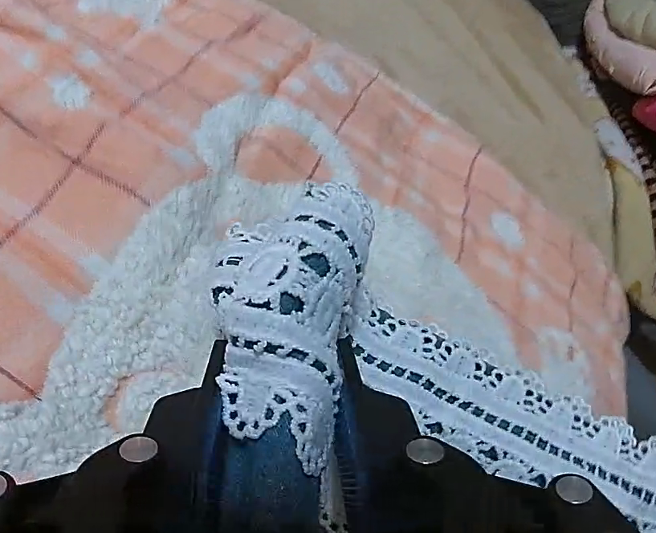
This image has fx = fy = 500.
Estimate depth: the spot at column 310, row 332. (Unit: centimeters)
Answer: roughly 10.9 centimeters
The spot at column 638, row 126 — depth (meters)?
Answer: roughly 0.645 meters
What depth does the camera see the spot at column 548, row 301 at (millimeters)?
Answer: roughly 252 millimeters
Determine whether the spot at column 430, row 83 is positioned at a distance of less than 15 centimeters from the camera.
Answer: no
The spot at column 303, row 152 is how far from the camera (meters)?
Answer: roughly 0.219 meters
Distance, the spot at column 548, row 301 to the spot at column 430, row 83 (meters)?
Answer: roughly 0.183 meters
